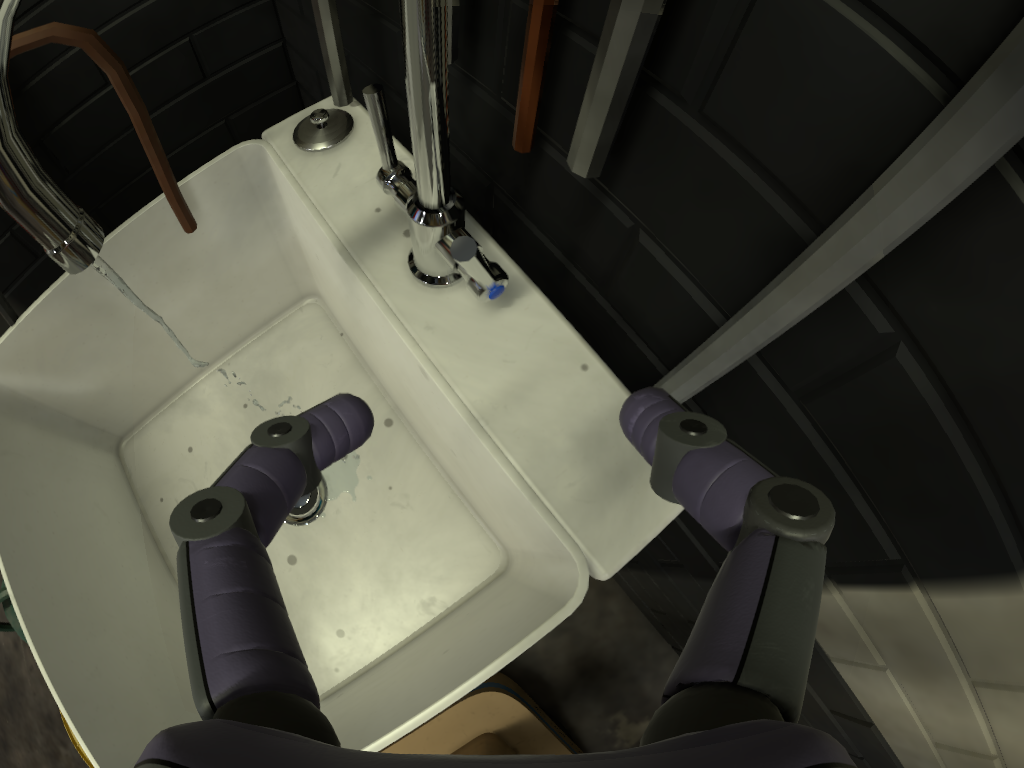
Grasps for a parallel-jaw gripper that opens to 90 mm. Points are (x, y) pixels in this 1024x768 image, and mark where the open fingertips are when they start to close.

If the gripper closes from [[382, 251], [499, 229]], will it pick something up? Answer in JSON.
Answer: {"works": true}

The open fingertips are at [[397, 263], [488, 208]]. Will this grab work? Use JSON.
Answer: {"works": true}

